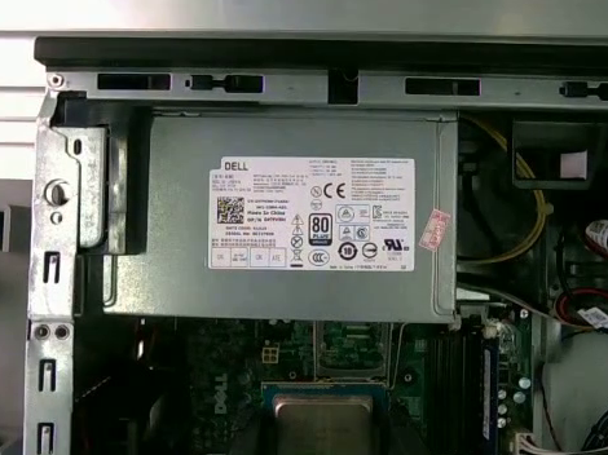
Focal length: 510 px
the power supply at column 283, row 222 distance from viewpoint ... 193 mm
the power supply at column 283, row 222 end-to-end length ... 115 mm
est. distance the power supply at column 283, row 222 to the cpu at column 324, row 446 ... 80 mm
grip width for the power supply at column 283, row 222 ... 76 mm
